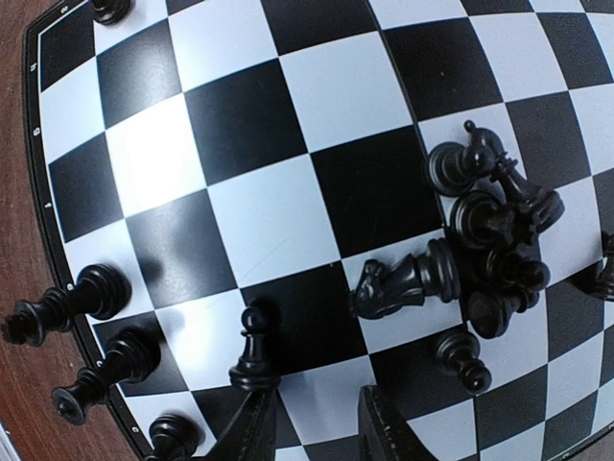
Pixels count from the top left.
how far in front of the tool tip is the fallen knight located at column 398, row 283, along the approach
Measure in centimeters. 0.8 centimeters along the approach axis.
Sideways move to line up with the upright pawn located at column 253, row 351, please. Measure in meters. Roughly 0.019 meters to the left for the upright pawn located at column 253, row 351.
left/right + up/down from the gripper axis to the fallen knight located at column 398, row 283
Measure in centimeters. In the gripper's frame, pointing the fingers straight at the fallen knight located at column 398, row 283 calls for a shift of 2.1 centimeters to the right and 4.0 centimeters up.
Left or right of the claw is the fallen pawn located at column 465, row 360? Should be right.
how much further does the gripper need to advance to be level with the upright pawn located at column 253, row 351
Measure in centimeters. Roughly 0.7 centimeters ahead of the tips.
